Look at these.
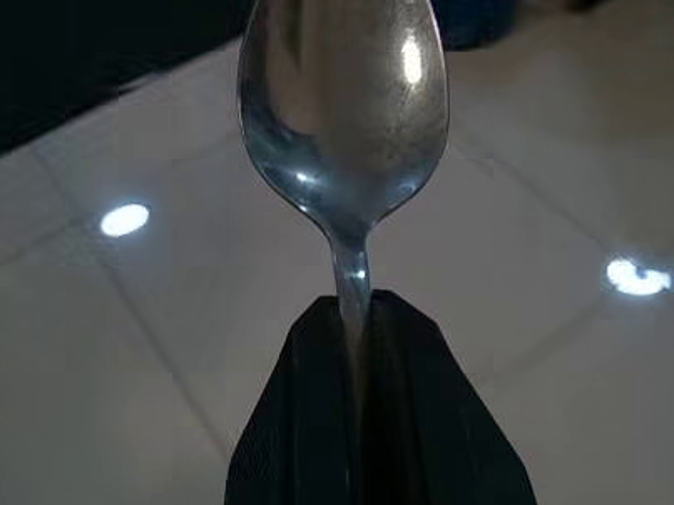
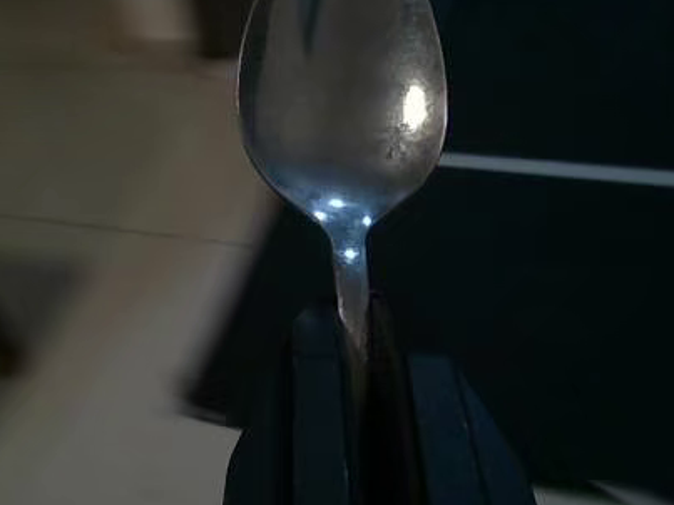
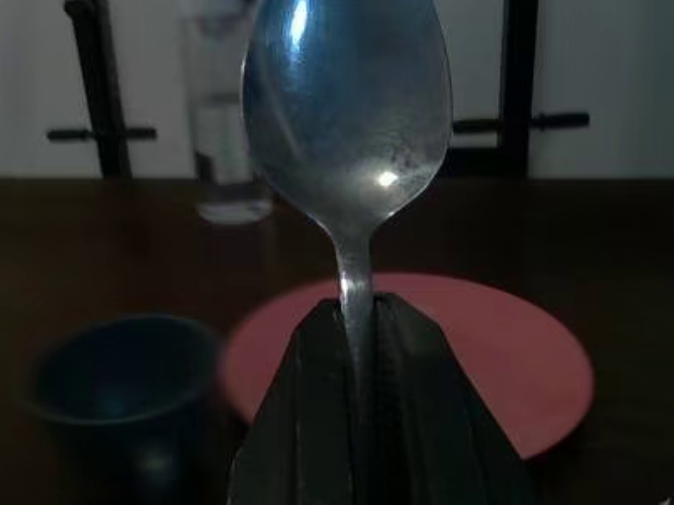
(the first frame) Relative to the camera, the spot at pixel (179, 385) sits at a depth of 0.845 metres.
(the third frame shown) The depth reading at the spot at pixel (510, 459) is 0.076 metres.
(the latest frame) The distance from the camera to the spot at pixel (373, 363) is 0.095 metres.
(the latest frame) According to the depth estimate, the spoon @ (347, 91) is 0.124 metres from the camera.
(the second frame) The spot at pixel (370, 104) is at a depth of 0.124 metres.
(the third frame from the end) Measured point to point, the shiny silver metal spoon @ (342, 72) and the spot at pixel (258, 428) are 0.064 metres apart.
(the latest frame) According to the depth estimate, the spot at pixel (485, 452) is 0.076 metres from the camera.
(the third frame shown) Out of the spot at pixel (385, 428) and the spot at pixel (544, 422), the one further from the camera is the spot at pixel (544, 422).
